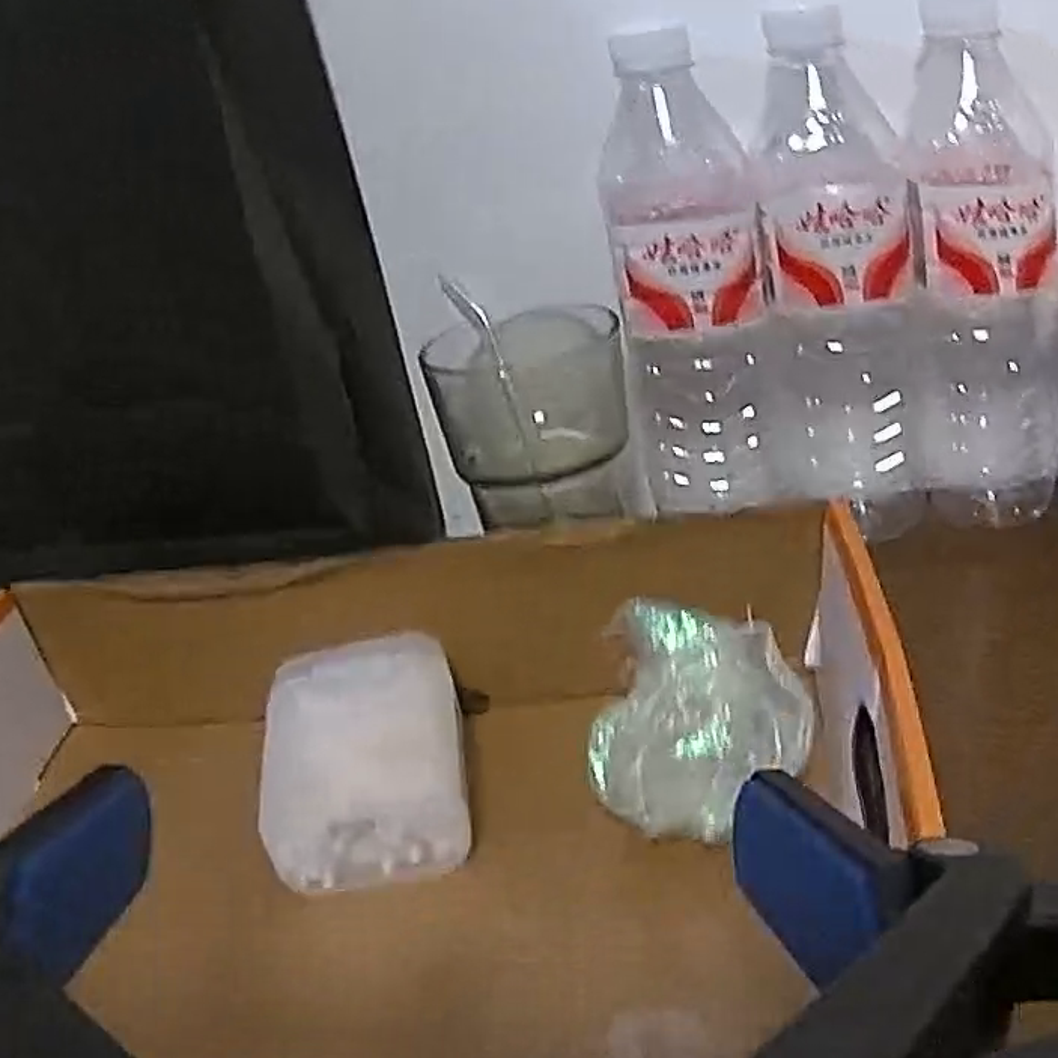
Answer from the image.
Of the two sideways gaps around the case at pixel (363, 769), is the gap to the left border the larger one? No
With the gripper at the image centre, which of its sides is less likely to bump the case at pixel (363, 769), right or left? Right
